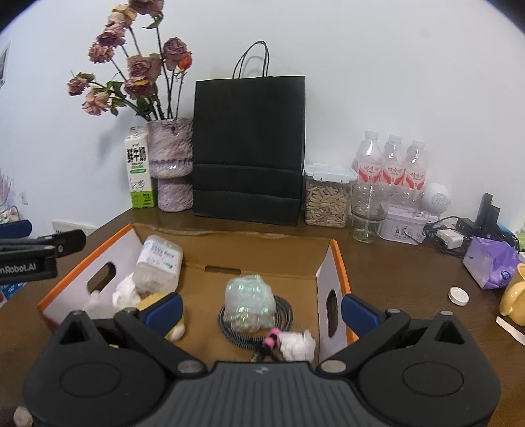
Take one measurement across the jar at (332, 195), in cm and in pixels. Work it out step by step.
Physical span ≈ 10.2 cm
Opposite edges: (305, 193), (350, 197)
Span in pixels = √((350 − 305)² + (197 − 193)²) = 45 px
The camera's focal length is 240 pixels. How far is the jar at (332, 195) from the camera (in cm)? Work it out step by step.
Depth = focal length × physical span / span in pixels = 240 × 10.2 / 45 = 54.4 cm
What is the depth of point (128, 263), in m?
0.35
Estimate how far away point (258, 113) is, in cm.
47.6
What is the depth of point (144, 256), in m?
0.32
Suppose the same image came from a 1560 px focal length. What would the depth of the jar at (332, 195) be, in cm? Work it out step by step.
Depth = focal length × physical span / span in pixels = 1560 × 10.2 / 45 = 353.6 cm
